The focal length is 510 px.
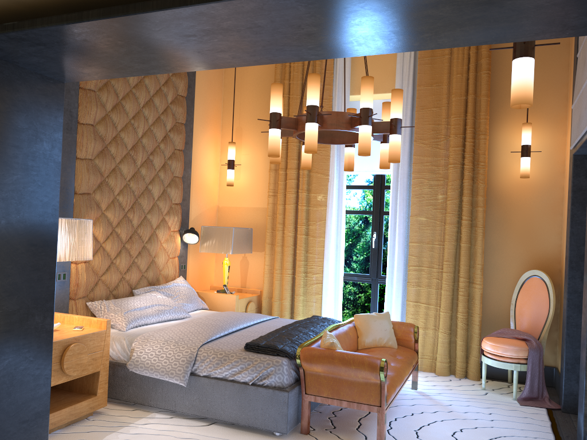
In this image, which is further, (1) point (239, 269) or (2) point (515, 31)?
(1) point (239, 269)

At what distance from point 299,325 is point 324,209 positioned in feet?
5.95

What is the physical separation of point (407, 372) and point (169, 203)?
2.93m

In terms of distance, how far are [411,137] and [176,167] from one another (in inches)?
100

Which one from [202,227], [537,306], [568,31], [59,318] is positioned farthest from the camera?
[202,227]

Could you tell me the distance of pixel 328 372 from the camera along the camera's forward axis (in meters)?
3.43

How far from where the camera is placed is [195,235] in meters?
5.68

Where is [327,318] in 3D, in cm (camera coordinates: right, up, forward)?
(33, -84, 484)

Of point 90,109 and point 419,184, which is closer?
point 90,109

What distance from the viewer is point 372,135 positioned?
3793mm

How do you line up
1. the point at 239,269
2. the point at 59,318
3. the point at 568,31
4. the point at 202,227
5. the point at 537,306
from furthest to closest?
the point at 239,269
the point at 202,227
the point at 537,306
the point at 59,318
the point at 568,31

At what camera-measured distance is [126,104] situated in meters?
4.70

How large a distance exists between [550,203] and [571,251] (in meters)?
0.94

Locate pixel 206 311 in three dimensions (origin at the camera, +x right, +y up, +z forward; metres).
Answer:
(-0.92, -0.85, 5.35)

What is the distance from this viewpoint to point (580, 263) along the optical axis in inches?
166

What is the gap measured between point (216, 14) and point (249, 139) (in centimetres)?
466

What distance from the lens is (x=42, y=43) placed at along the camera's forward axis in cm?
203

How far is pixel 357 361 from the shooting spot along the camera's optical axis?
333 centimetres

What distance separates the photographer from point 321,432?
3.56 m

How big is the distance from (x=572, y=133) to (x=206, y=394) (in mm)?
3601

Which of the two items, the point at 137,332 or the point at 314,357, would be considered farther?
the point at 137,332

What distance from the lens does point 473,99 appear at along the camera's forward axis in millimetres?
5141

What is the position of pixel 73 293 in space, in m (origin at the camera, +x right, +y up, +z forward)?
(-1.83, -0.52, 4.22)
